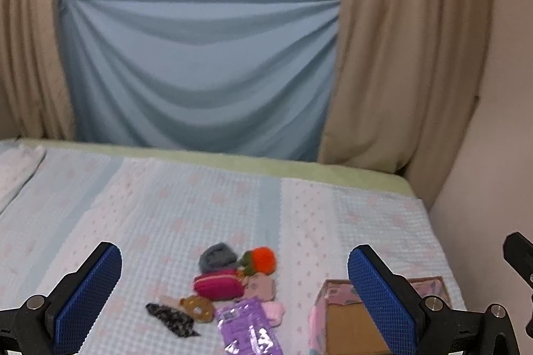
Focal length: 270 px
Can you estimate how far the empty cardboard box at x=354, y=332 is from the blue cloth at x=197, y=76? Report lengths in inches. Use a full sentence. A string stretched from the blue cloth at x=197, y=76 to the empty cardboard box would measure 39.2in.
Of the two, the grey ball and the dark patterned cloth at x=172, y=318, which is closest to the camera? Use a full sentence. Of the grey ball and the dark patterned cloth at x=172, y=318, the lower depth value goes to the dark patterned cloth.
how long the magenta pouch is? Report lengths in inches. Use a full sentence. In real life, the magenta pouch is about 4.4in long.
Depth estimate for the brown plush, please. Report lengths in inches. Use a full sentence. In camera coordinates, the brown plush has a depth of 21.1in.
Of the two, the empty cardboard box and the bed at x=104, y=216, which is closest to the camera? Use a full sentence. Comparing the empty cardboard box with the bed, the nearer to the camera is the empty cardboard box.
